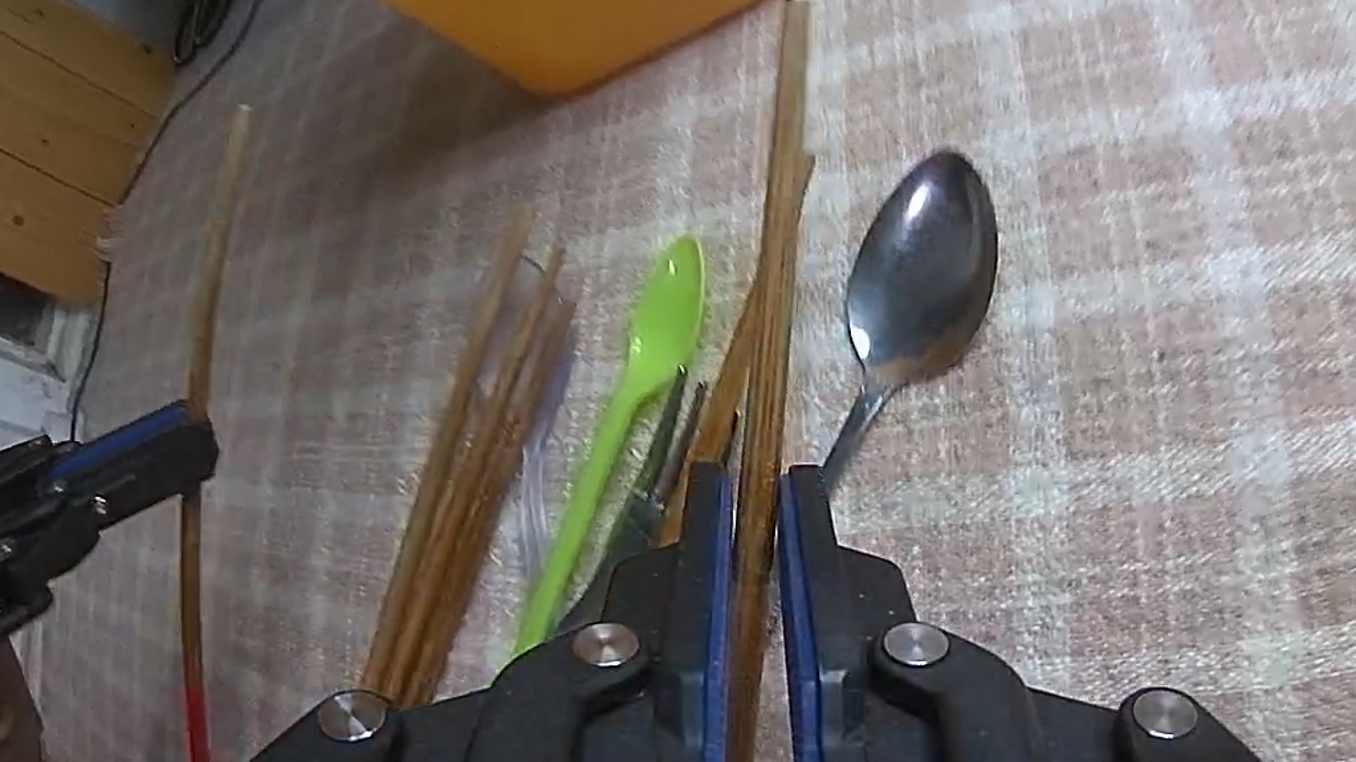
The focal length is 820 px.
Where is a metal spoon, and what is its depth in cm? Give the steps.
Location: (920, 285)
Edges: (844, 307), (970, 344)
Size in the image = sqrt((970 - 844)^2 + (344 - 307)^2) = 131 px
Physical size: about 2.9 cm
Distance from the camera = focal length * physical size / size in the image = 820 * 2.9 / 131 = 18.2 cm
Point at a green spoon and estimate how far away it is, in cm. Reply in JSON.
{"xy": [670, 302], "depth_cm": 20.9}
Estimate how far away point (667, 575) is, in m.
0.096
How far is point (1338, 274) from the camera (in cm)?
13.6
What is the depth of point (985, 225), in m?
0.169
